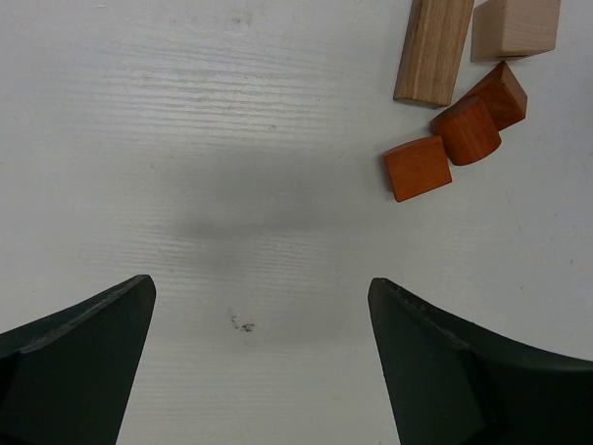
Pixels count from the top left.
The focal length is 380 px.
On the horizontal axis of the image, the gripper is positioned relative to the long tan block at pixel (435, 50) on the left.
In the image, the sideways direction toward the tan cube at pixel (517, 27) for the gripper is right.
